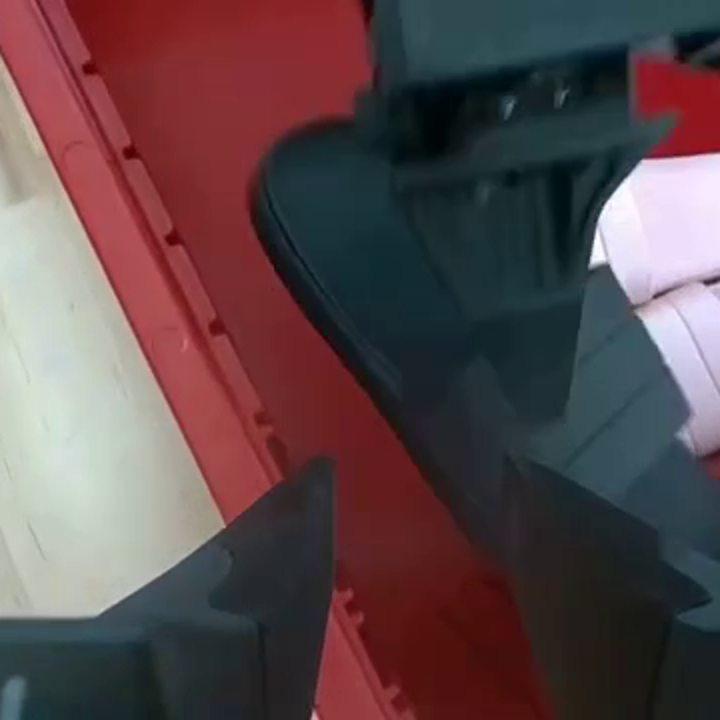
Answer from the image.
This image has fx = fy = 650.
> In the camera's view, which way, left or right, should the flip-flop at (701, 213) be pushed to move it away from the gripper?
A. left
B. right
B
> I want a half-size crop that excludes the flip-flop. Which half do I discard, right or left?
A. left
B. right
B
